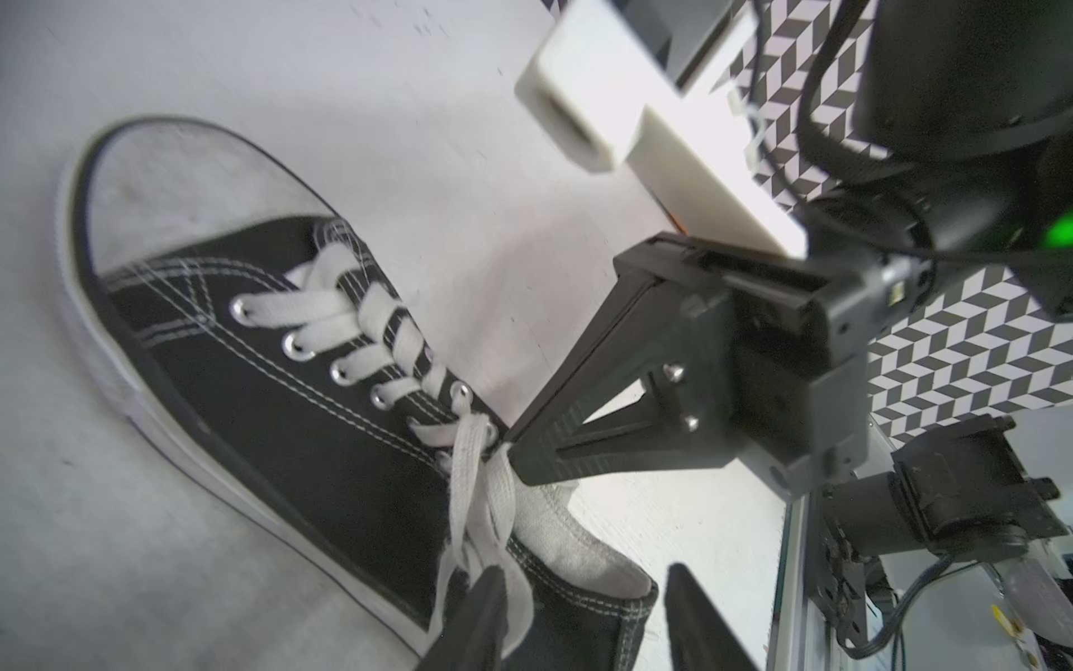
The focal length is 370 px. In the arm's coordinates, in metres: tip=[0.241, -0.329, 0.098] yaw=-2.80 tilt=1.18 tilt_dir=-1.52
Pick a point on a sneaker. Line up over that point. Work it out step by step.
Sneaker: pixel (261, 395)
Spot straight below the gripper: (442, 594)
Gap right in the image ≈ -0.080 m
Gap up in the image ≈ 0.047 m
Image right, in the arm's axes = (cos(yaw), sin(yaw)) = (cos(-2.80), sin(-2.80)) = (-0.942, -0.335)
Image up, in the arm's axes = (-sin(yaw), cos(yaw)) = (0.335, -0.942)
Move = gap right · image right + gap up · image up = -0.080 · (-0.942, -0.335) + 0.047 · (0.335, -0.942) = (0.091, -0.017) m
Target = tip + move = (0.241, -0.329) + (0.091, -0.017) = (0.332, -0.346) m
Distance to move = √(0.091² + (-0.017)²) = 0.093 m
Lined up before moving (within 0.02 m)? 0.093 ≥ 0.02, so no
